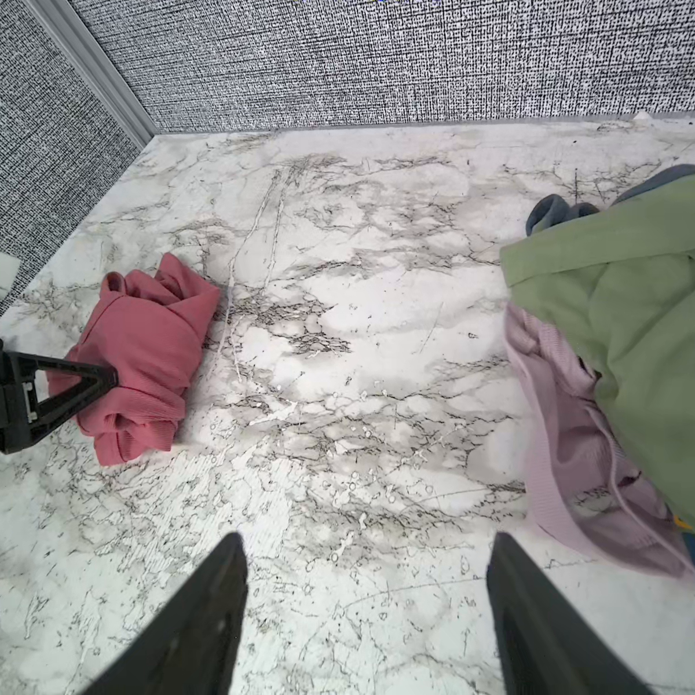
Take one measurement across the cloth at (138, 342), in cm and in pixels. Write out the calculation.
Physical size ≈ 22.5 cm
Edges: (102, 465), (164, 254)
Size in pixels = √((164 − 102)² + (465 − 254)²) = 220 px
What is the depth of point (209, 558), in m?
0.08
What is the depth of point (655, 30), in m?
0.39
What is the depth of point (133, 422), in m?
0.35
